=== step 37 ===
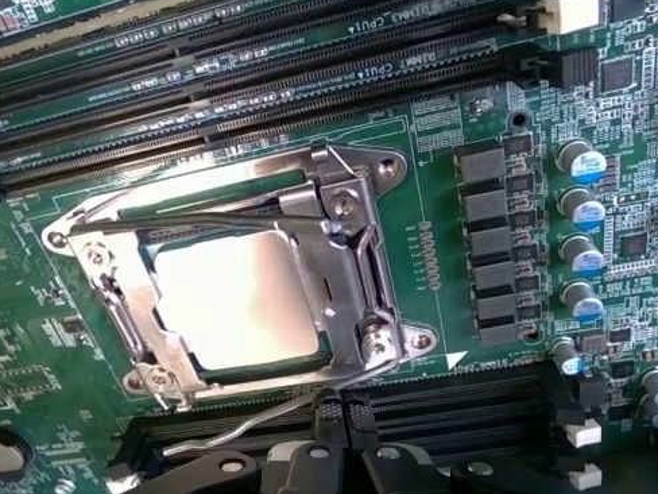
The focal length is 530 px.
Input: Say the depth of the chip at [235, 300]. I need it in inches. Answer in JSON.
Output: {"result_in": 5.8}
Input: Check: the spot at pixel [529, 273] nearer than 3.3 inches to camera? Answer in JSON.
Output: {"result": false}
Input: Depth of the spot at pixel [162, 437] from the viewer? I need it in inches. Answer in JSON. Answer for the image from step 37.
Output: {"result_in": 7.2}
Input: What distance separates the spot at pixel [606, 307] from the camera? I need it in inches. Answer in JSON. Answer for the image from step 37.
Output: {"result_in": 6.1}
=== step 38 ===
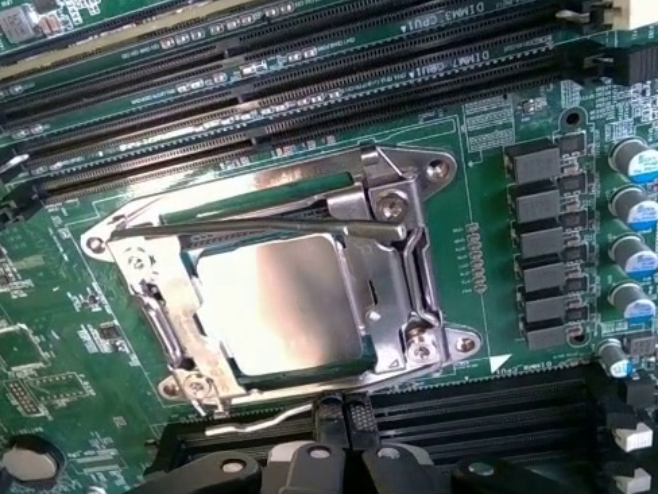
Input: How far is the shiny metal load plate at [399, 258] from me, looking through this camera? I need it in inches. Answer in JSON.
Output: {"result_in": 5.5}
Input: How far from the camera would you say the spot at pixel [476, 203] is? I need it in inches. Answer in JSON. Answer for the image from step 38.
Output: {"result_in": 5.4}
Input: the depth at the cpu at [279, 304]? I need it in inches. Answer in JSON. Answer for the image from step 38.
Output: {"result_in": 5.7}
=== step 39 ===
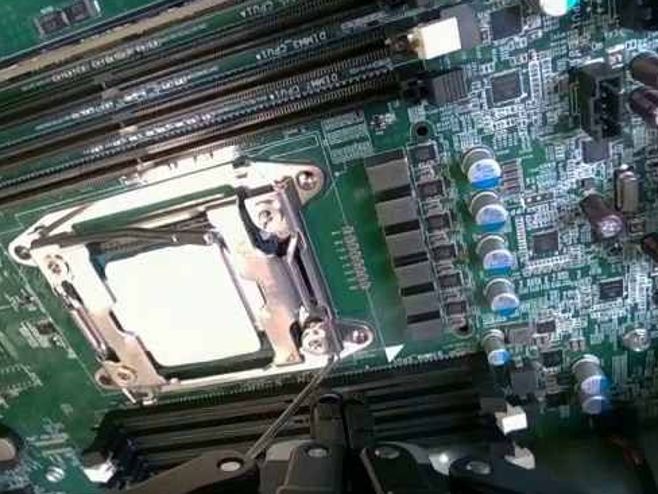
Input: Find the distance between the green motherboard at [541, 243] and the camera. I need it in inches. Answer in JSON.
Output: {"result_in": 6.0}
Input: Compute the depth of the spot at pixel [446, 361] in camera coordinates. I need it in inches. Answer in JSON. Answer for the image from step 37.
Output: {"result_in": 6.5}
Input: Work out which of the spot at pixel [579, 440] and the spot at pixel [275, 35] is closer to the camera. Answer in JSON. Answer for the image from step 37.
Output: {"result": "spot at pixel [275, 35]"}
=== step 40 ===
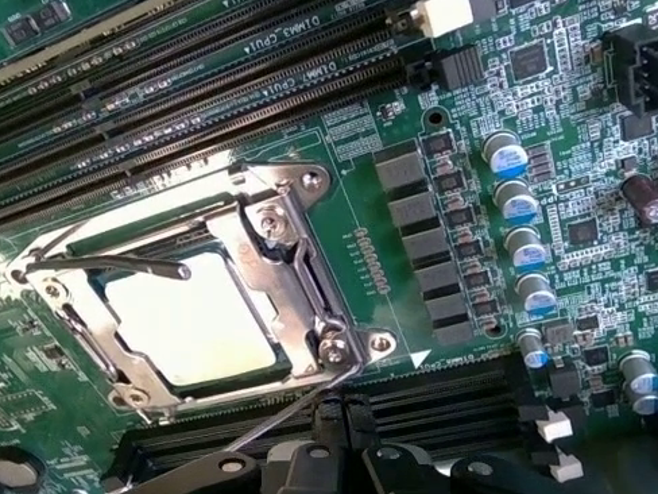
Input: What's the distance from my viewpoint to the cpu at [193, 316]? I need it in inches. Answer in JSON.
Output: {"result_in": 5.9}
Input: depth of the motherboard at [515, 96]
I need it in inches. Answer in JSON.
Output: {"result_in": 4.7}
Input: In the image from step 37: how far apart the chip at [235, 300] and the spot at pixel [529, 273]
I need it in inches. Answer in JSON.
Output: {"result_in": 3.2}
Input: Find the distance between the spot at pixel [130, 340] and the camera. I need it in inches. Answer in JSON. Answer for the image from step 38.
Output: {"result_in": 6.5}
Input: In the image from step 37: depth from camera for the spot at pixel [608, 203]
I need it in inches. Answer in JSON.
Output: {"result_in": 5.5}
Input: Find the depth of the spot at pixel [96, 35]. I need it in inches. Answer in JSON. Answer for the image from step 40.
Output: {"result_in": 4.5}
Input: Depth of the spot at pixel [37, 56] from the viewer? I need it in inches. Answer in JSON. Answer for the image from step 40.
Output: {"result_in": 4.6}
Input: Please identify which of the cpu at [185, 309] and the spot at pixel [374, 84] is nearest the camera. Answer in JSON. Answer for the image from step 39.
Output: {"result": "spot at pixel [374, 84]"}
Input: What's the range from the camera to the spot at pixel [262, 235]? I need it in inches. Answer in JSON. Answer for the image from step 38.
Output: {"result_in": 5.4}
